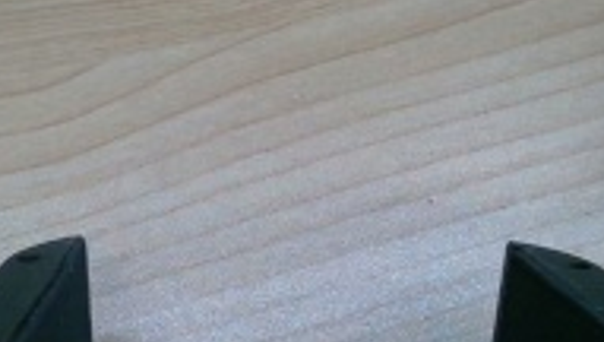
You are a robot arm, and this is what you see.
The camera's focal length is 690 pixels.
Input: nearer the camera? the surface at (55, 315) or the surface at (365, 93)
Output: Of the surface at (55, 315) and the surface at (365, 93), nearest the camera position is the surface at (55, 315).
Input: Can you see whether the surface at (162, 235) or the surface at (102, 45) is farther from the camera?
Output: For the surface at (162, 235) versus the surface at (102, 45), the deeper object is the surface at (102, 45).
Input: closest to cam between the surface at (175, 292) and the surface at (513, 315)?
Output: Of the surface at (175, 292) and the surface at (513, 315), the shallower in depth is the surface at (513, 315).
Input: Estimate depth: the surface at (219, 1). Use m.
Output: Measured from the camera, the surface at (219, 1) is 0.153 meters away.
